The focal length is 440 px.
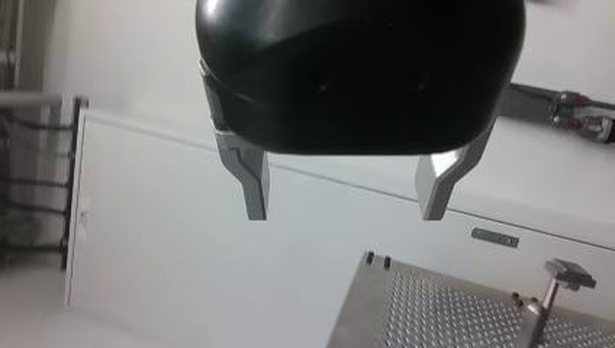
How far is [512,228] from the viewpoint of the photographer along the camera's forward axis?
1151 mm

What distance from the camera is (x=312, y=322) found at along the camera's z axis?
4.419ft

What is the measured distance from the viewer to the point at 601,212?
136.0 centimetres

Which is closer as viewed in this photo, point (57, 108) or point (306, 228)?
point (306, 228)

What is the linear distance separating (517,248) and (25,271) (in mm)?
1779

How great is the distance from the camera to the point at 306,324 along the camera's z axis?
1353mm

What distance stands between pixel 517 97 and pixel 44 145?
1710mm

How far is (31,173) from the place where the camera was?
5.680 ft

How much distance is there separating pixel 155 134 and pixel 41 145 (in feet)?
2.229

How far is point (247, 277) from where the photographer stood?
136.7cm

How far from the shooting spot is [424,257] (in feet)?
4.000

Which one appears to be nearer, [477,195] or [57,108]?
[477,195]

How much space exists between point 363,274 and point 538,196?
965mm

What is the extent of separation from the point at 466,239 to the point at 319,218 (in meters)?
0.404

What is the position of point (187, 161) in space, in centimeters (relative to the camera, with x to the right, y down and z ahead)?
(-38.0, -8.0, 134.2)

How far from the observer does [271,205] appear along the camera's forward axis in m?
1.300

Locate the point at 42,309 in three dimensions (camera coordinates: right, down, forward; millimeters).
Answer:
(-941, 425, 1540)

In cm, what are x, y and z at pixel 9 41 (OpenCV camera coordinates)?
(-106.3, -51.4, 154.2)

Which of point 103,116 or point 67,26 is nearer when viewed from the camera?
point 103,116

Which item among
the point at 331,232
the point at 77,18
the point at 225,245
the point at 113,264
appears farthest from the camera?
the point at 77,18

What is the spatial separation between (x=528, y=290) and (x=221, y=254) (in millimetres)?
881

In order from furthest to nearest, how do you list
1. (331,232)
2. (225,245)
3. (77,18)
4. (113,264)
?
(77,18) → (113,264) → (225,245) → (331,232)

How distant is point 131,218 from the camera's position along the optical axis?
1.429 meters
